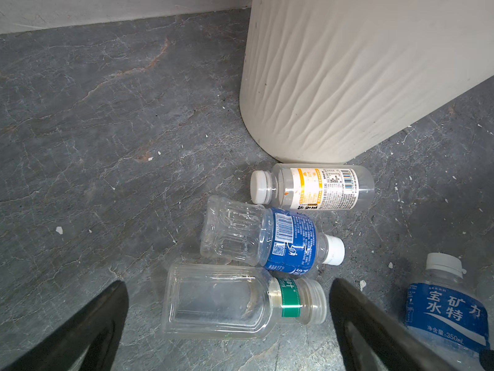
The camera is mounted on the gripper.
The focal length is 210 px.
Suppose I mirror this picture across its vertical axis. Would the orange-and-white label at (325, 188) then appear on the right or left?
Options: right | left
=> left
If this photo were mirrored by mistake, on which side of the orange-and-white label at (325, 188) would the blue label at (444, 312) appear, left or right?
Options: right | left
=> left
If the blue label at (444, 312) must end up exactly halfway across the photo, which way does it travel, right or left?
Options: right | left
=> left
